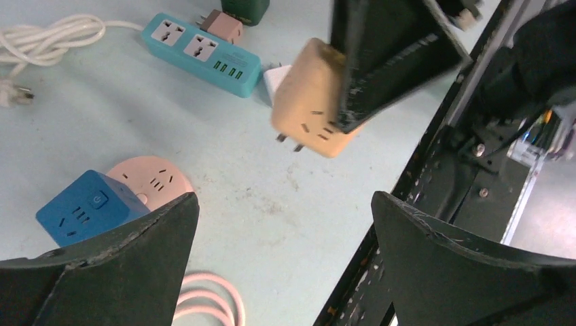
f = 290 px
> Reading this image like a line of English text, which would you reach first, the teal power strip or the beige cube plug at (306, 96)?
the teal power strip
> If the camera moved only as far as the teal power strip is away, would it still fall short of the beige cube plug at (306, 96)?
no
> If the beige cube plug at (306, 96) were perfectly sharp in this shot, would any blur on the teal power strip come from it being behind the focus or in front of the focus?
behind the focus
> If the teal power strip were pushed a little toward the left edge of the frame, would it get farther from the centre?
yes
> If a laser pointer held at the beige cube plug at (306, 96) put its dot on the small white plug at (17, 94), in which direction across the image was it shining, left or right?
left
